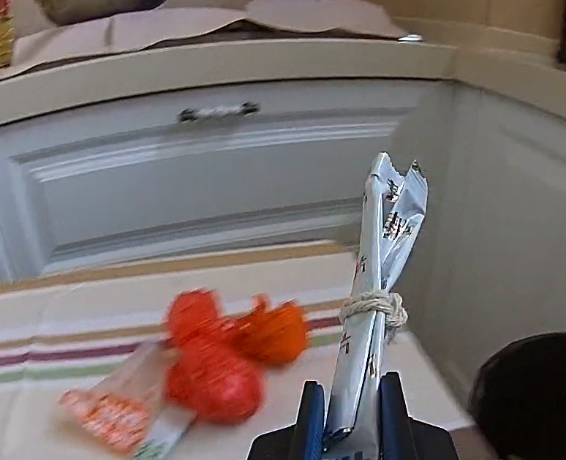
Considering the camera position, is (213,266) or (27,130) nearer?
(213,266)

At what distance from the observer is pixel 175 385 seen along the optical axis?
0.250 metres

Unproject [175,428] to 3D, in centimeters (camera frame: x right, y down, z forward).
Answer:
(-6.7, 11.5, 24.3)

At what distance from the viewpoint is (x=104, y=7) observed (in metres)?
0.710

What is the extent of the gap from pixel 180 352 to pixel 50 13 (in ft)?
2.640

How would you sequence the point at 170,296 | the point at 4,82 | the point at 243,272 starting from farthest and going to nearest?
the point at 4,82 > the point at 243,272 > the point at 170,296

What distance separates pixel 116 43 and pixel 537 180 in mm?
669

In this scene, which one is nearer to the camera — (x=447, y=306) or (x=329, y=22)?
(x=329, y=22)

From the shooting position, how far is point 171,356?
25.9 cm

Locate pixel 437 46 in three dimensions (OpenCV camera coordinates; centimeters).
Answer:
(24.7, -31.5, 67.8)

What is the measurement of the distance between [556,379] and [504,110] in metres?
0.423

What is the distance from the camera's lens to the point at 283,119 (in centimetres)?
69.5

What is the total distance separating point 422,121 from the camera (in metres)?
0.753

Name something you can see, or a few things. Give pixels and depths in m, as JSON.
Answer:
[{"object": "tied silver wrapper", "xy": [381, 303], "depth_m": 0.128}, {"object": "green-printed stick", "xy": [149, 457], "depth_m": 0.215}]

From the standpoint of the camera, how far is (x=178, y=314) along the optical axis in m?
0.268

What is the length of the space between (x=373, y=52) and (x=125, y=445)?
0.634 metres

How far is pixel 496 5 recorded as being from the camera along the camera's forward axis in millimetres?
742

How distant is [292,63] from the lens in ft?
2.105
